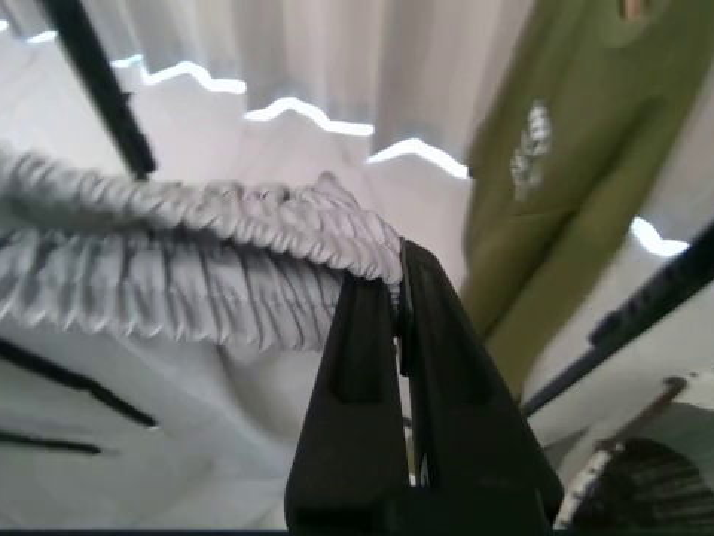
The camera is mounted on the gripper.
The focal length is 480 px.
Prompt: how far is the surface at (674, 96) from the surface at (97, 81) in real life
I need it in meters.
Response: approximately 0.637 metres

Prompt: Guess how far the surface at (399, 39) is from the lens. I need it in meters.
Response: approximately 1.152 metres

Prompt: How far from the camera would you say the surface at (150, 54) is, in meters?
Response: approximately 1.517 metres

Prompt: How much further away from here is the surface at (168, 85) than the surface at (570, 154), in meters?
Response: approximately 1.201 metres

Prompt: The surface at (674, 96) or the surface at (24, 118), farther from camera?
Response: the surface at (24, 118)

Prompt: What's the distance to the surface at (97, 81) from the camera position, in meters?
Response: approximately 0.614 metres

